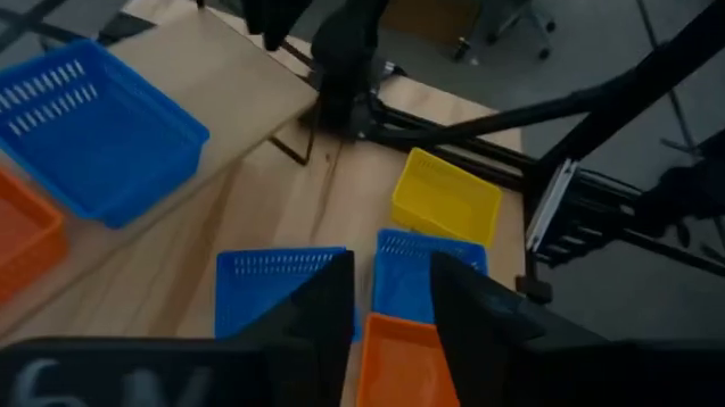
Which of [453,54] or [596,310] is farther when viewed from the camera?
[453,54]

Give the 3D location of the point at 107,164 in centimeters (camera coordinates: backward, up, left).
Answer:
(-32.4, 3.5, 22.5)

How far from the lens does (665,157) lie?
7.643 ft

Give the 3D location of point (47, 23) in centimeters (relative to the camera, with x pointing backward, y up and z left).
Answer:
(-163.5, 79.9, 139.7)

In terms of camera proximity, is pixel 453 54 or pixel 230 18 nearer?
pixel 230 18

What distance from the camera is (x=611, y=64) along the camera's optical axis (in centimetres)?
271.4

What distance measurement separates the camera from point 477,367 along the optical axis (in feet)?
0.25

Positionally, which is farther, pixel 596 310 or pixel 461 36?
pixel 461 36

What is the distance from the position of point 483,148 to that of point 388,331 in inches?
14.94

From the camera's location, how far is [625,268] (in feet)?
5.72

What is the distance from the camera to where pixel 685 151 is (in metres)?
2.41

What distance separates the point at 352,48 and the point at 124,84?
267 millimetres

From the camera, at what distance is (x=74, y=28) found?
5.445 ft

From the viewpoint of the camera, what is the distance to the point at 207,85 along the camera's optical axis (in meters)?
0.41

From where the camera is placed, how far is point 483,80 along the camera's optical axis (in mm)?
2227

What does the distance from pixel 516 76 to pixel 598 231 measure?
193.7 cm

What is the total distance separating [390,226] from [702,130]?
3.17 metres

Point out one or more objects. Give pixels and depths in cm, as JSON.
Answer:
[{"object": "loose blue basket", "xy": [271, 288], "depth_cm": 45.6}]
